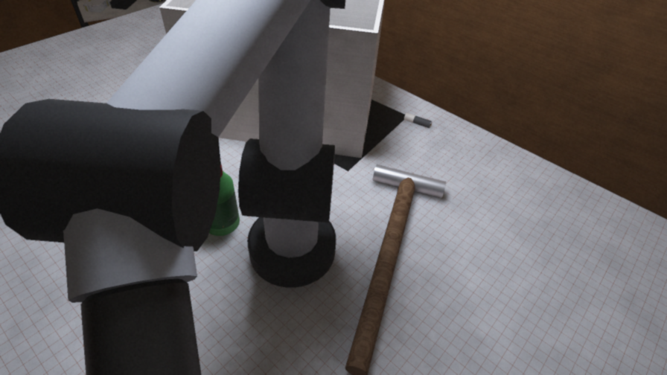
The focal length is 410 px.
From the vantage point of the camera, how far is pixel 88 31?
96.4 cm

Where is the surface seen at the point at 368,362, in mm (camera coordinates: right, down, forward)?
(37, 187, 441)

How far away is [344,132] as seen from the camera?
0.667 meters

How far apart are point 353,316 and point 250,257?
0.148m

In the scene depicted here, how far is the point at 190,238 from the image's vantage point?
0.247m

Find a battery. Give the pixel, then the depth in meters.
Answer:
(417,120), 0.763 meters

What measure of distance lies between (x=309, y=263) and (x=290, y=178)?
0.135 meters

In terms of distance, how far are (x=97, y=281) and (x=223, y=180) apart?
32.0 centimetres

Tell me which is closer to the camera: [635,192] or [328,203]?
[328,203]

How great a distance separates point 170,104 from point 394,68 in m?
1.049

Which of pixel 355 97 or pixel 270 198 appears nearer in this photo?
pixel 270 198

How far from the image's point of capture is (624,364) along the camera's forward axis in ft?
1.555

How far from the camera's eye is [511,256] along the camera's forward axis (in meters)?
0.573

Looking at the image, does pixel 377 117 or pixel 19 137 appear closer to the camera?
pixel 19 137

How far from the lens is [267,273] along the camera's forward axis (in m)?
0.507

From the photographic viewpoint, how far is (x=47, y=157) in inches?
8.45

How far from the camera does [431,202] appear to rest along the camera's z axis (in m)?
0.637

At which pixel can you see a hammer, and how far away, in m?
[386, 261], 0.527 m

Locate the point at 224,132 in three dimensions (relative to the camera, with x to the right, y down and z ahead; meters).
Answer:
(-0.187, -0.095, 0.708)
